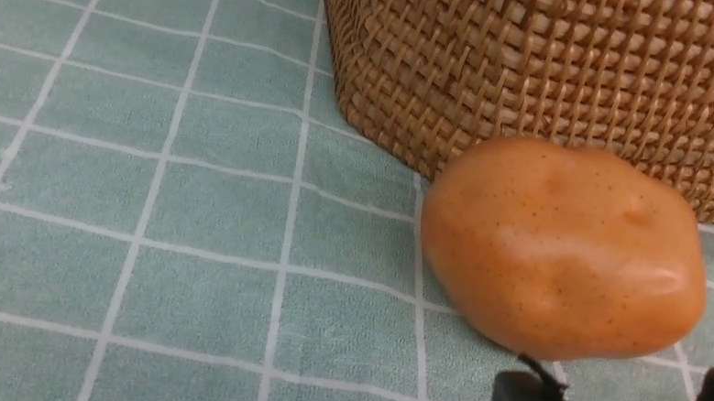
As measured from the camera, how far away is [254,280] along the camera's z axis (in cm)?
26.0

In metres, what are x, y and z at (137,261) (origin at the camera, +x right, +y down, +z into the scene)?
(-0.068, 0.019, 0.253)

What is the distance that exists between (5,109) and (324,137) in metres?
0.117

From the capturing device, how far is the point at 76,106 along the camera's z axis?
295 mm

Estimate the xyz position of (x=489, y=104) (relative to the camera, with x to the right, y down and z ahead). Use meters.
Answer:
(0.047, -0.034, 0.297)

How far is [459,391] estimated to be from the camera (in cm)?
25.3

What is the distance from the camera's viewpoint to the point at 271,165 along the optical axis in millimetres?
302

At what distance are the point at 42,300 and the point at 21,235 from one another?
1.03 inches

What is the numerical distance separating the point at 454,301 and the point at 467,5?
0.100 metres

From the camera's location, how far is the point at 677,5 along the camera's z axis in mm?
276

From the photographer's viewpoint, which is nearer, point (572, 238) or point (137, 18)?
point (572, 238)

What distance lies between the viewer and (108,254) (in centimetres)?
25.2

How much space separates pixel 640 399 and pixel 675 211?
64 mm

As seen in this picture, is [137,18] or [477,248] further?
[137,18]

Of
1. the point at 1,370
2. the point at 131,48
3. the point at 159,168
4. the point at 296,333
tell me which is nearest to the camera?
the point at 1,370

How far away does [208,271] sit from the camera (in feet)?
0.847

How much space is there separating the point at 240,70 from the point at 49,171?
9.8 cm

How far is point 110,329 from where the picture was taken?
0.233 m

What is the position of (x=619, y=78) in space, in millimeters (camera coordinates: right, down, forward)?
(89, -42, 293)

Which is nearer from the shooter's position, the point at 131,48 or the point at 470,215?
the point at 470,215

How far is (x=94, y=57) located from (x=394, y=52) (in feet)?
0.380

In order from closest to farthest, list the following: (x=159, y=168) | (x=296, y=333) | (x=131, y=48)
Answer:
1. (x=296, y=333)
2. (x=159, y=168)
3. (x=131, y=48)

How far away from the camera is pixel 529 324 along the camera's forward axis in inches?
9.52
